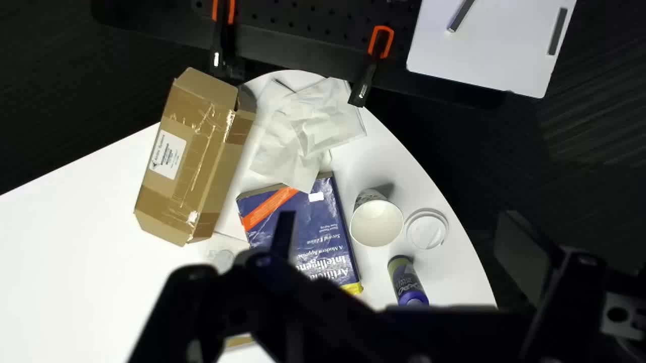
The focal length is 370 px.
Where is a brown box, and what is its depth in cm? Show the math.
Location: (207, 119)
Edge pixels: (154, 145), (233, 174)
Size in pixels = sqrt((233 - 154)**2 + (174 - 145)**2) = 84 px
True size ~ 14.2 cm
Distance from the camera = focal length * true size / size in pixels = 370 * 14.2 / 84 = 62.5 cm
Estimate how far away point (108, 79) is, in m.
1.382
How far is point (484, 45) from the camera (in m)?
0.562
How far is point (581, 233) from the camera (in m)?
1.468
